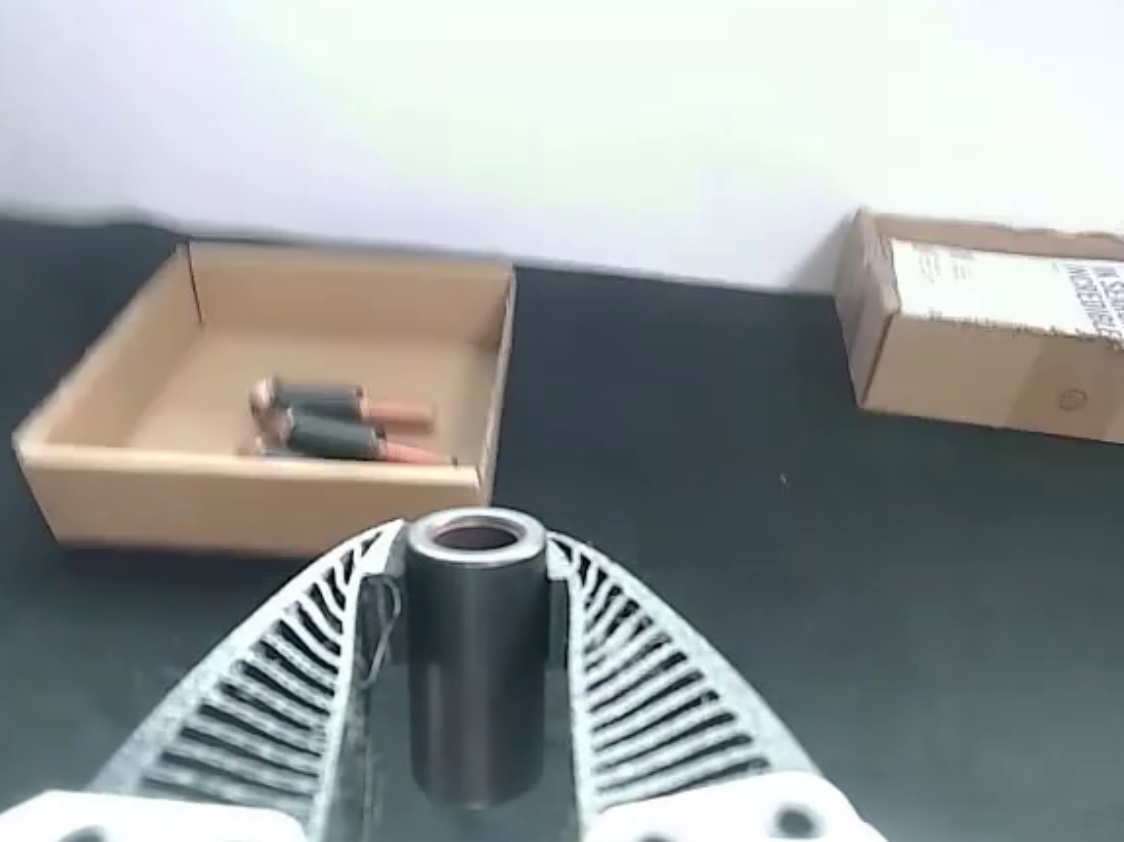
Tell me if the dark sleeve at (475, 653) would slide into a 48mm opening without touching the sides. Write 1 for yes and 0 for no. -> 1
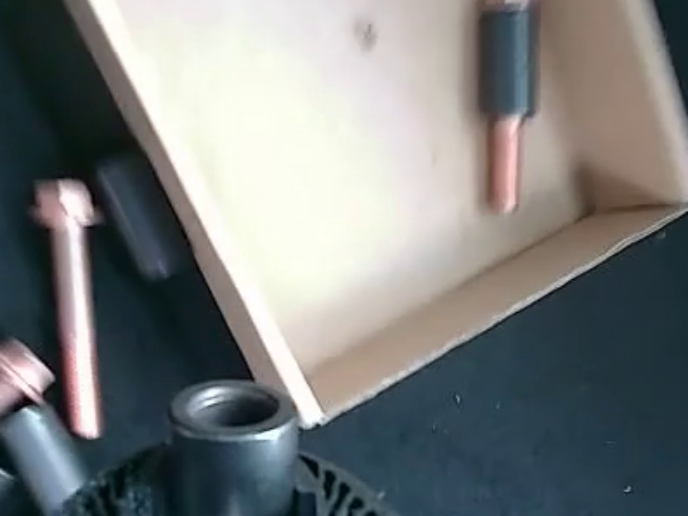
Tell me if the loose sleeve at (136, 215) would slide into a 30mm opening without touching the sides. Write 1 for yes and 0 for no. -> 1
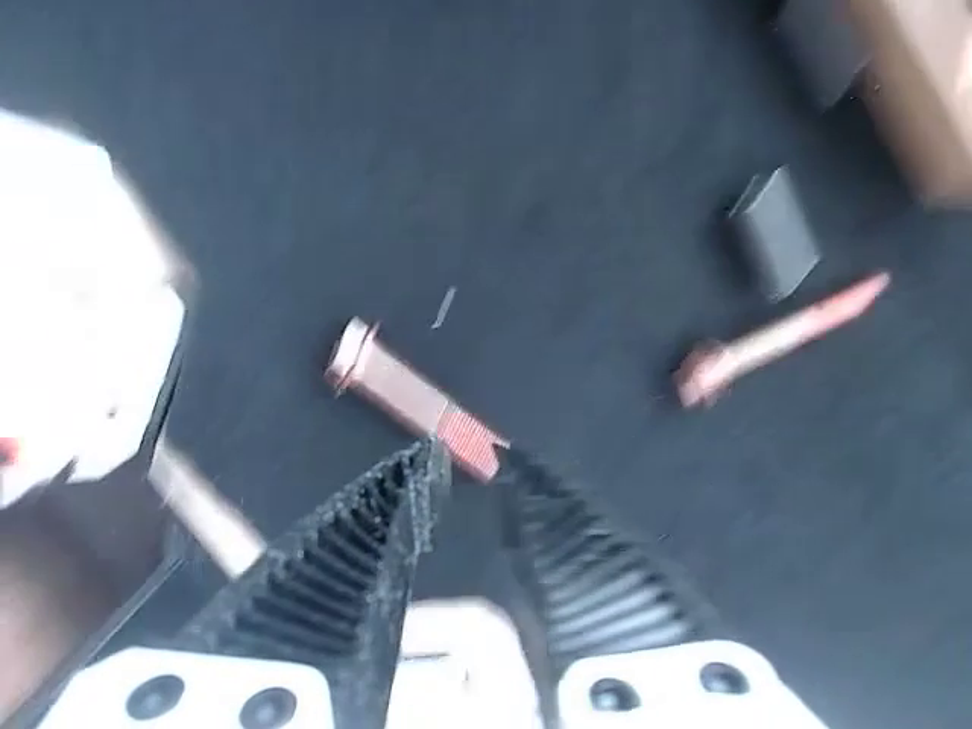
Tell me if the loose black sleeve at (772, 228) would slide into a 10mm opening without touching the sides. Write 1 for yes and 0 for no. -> 0
